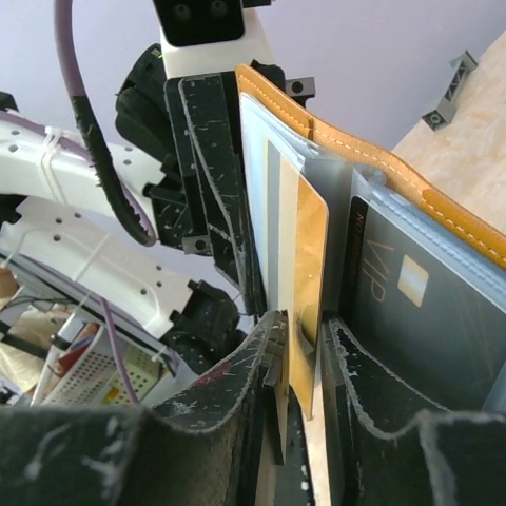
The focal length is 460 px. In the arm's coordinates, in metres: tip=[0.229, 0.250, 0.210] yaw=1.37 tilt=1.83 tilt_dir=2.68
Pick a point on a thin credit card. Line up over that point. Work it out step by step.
Thin credit card: at (406, 300)
Spot straight below the gripper: right of the image
Offset right in the image ≈ 0.036 m (measured in the arm's xy plane; from this camera angle, the point appears left of the landing spot)
Offset up in the image ≈ -0.026 m
Image right, in the arm's axes = (cos(yaw), sin(yaw)) = (cos(1.37), sin(1.37)) = (0.199, 0.980)
Image up, in the arm's axes = (-sin(yaw), cos(yaw)) = (-0.980, 0.199)
Move = offset right × image right + offset up × image up = 0.036 × (0.199, 0.980) + (-0.026) × (-0.980, 0.199) = (0.033, 0.030) m
Target = tip + move = (0.229, 0.250) + (0.033, 0.030) = (0.262, 0.280) m
Distance to move = √(0.033² + 0.030²) = 0.045 m
Lined up before moving (within 0.02 m)? 0.045 ≥ 0.02, so no
